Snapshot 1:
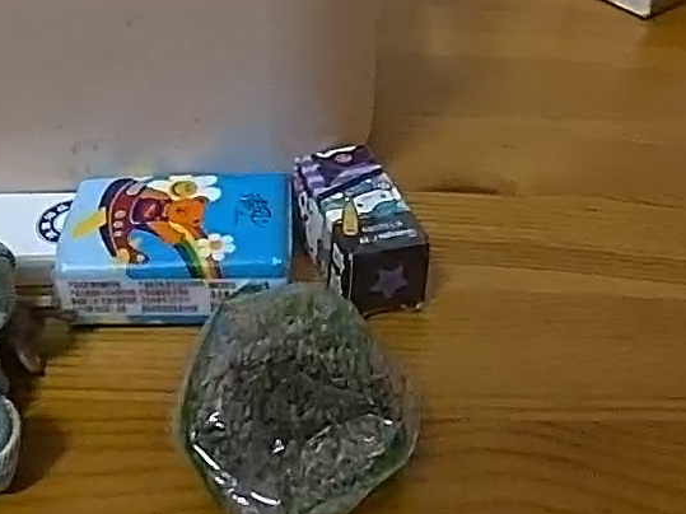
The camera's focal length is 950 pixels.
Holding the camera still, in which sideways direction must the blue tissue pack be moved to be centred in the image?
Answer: right
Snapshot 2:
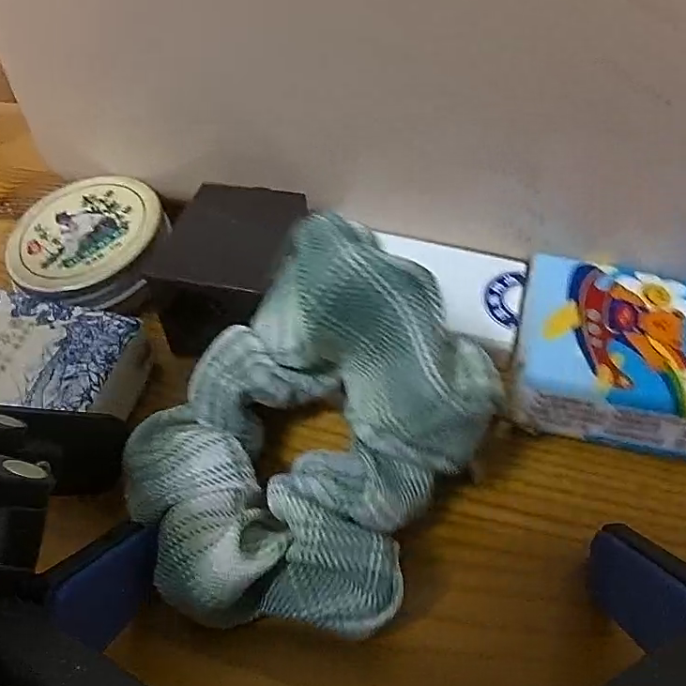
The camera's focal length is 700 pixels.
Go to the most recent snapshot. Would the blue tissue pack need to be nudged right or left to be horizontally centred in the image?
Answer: left
